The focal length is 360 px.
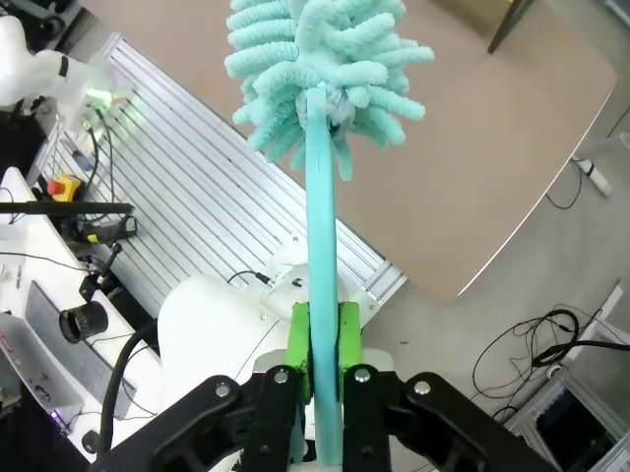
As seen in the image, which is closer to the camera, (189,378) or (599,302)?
(189,378)

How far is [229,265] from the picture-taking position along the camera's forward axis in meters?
0.777

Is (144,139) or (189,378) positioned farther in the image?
(144,139)

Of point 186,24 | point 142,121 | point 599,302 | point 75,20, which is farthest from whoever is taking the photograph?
point 75,20

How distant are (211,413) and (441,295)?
52.5cm

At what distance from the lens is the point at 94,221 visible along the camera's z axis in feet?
2.737

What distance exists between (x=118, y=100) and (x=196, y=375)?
31.21 inches

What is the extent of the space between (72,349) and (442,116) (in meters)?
1.015

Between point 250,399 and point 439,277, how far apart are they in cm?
50.8

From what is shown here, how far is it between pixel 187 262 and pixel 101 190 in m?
0.330

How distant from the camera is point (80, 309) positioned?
0.691 m

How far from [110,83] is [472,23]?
872 mm

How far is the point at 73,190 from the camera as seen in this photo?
80.5cm

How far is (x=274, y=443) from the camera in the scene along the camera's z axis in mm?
77

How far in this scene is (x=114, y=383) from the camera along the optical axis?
0.474m

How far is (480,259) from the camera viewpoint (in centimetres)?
53.7

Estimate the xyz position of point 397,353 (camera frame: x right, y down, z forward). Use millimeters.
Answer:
(354, 475, 1447)

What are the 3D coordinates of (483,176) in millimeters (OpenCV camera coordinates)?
(274, -107, 525)

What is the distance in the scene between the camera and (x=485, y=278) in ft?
4.452

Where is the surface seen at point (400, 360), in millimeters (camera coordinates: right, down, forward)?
(369, 507, 1446)

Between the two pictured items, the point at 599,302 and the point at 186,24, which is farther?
the point at 599,302

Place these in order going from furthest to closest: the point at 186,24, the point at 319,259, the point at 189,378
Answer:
the point at 186,24 → the point at 189,378 → the point at 319,259

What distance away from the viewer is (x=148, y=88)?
2.574 feet
